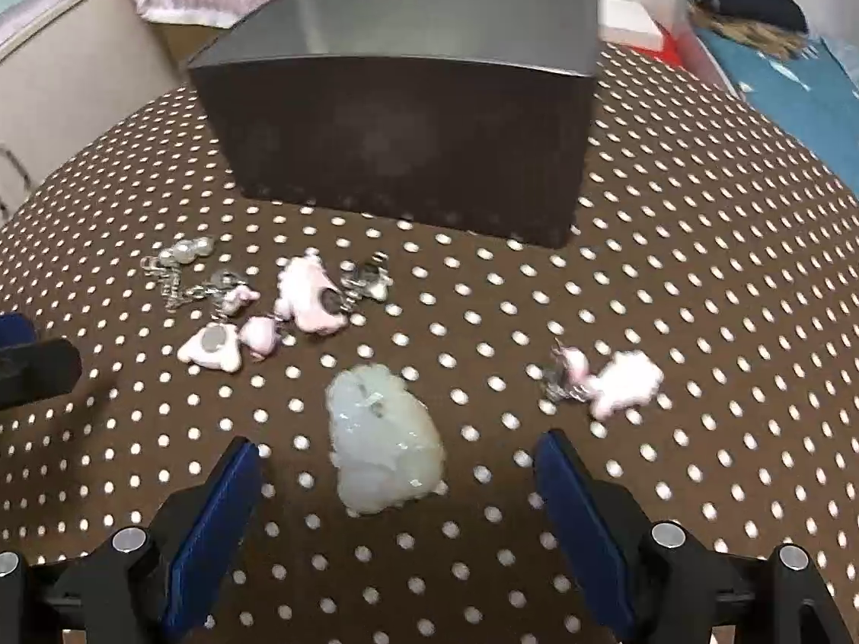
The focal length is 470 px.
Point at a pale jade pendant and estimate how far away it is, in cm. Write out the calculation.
Pixel: (383, 439)
Endpoints: (331, 450), (431, 420)
Apparent span = √((431 − 331)² + (450 − 420)²) = 104 px
True span ≈ 2.8 cm
Depth = focal length × true span ÷ apparent span = 470 × 2.8 ÷ 104 = 12.7 cm
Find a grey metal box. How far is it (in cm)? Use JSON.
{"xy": [410, 127], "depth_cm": 13.7}
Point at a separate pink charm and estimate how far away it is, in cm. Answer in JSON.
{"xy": [619, 382], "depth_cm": 12.2}
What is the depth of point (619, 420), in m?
0.123
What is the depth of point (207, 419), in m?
0.141
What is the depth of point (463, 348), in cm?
14.3
